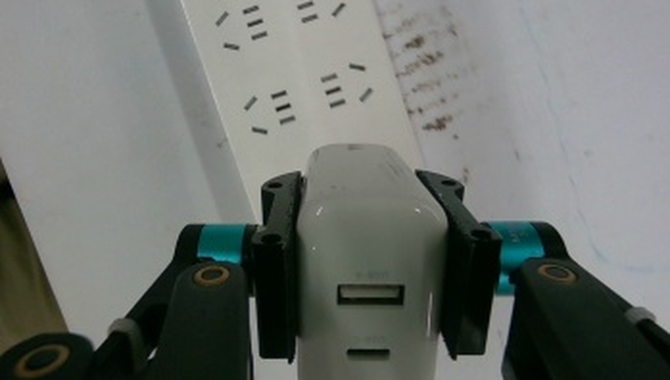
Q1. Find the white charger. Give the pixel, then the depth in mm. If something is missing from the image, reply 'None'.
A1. column 371, row 269, 79 mm

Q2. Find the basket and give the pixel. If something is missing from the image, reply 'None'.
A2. None

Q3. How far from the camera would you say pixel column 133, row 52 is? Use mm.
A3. 220 mm.

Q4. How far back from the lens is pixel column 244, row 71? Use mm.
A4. 196 mm.

